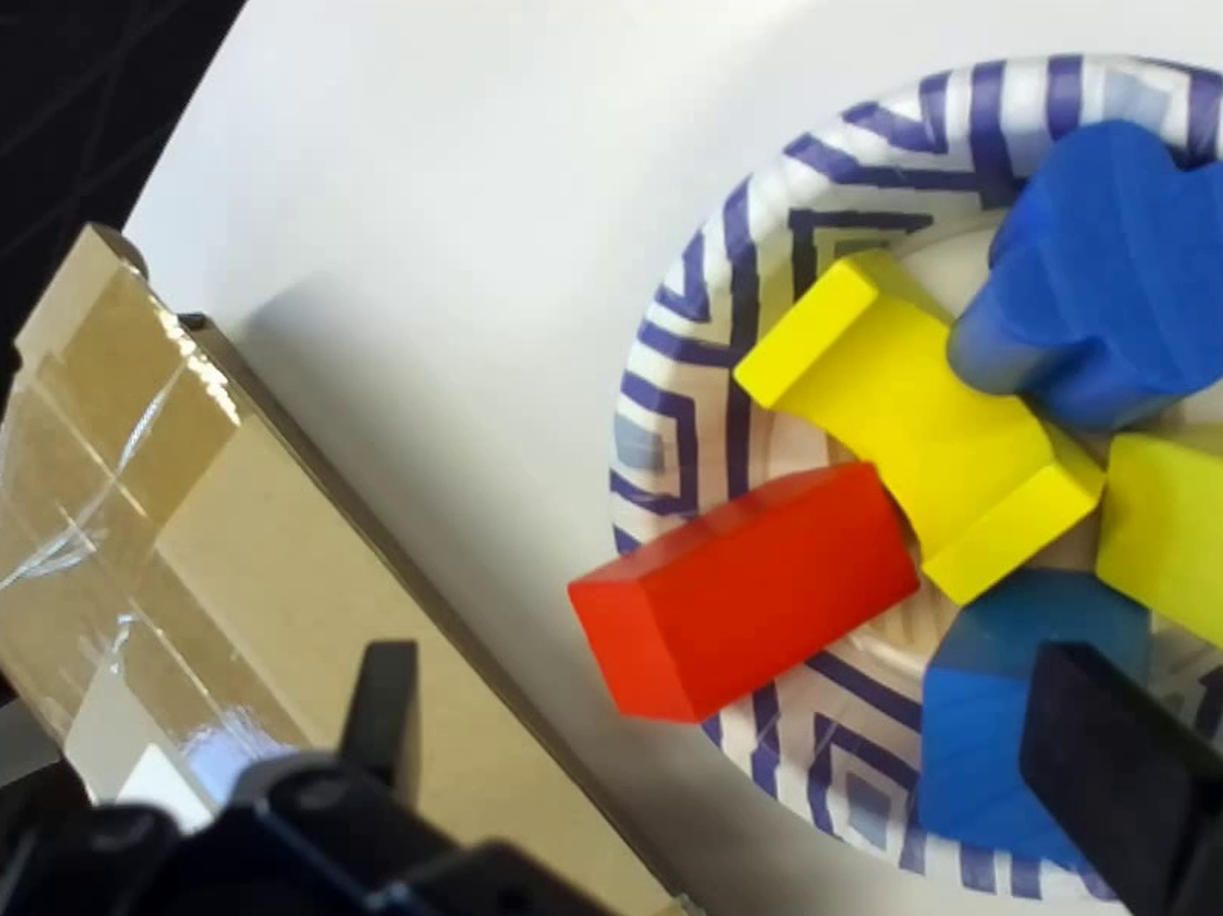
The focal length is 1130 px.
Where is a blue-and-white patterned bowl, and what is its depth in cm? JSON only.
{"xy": [903, 174], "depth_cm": 19.2}
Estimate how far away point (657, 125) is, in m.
0.246
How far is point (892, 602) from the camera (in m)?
0.219
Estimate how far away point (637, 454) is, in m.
0.225
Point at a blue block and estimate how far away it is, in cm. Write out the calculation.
Position in the image: (1101, 327)
Endpoints: (1060, 423), (1176, 167)
Apparent span = √((1176 - 1060)² + (423 - 167)²) = 281 px
Real span ≈ 4.4 cm
Distance = focal length × real span / apparent span = 1130 × 4.4 / 281 = 17.7 cm
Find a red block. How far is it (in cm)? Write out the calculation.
Position in the image: (746, 588)
Endpoints: (600, 668), (897, 518)
Apparent span = √((897 - 600)² + (668 - 518)²) = 333 px
Real span ≈ 6.3 cm
Distance = focal length × real span / apparent span = 1130 × 6.3 / 333 = 21.4 cm
